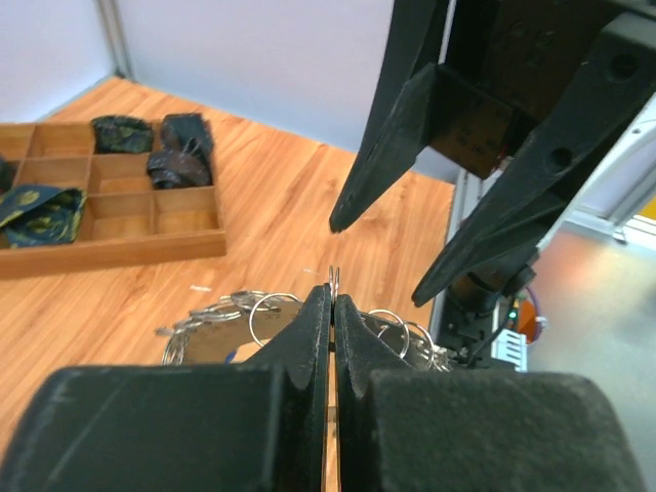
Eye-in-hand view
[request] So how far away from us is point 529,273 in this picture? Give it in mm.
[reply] 443
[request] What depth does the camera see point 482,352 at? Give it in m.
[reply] 0.505
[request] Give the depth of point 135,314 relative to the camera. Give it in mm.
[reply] 479
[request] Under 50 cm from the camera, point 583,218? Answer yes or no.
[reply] no
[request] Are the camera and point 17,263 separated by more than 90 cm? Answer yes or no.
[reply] no
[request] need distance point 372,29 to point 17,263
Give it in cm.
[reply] 60.1
